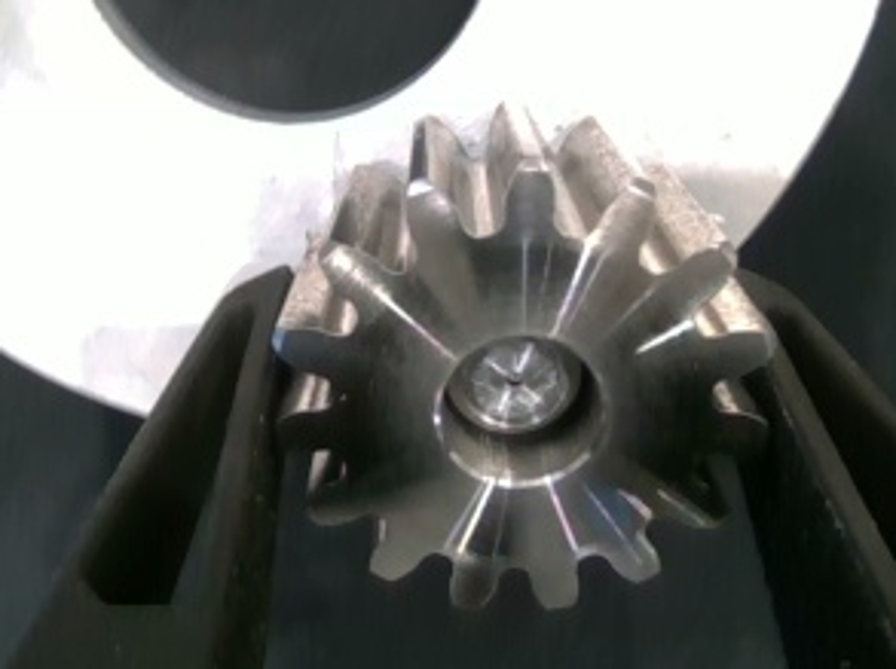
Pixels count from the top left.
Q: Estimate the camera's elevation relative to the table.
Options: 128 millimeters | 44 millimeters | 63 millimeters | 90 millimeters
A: 128 millimeters
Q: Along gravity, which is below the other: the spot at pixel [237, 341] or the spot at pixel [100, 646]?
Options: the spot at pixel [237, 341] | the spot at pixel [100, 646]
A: the spot at pixel [237, 341]
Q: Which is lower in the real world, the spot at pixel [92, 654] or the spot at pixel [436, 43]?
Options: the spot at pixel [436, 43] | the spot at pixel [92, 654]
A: the spot at pixel [436, 43]
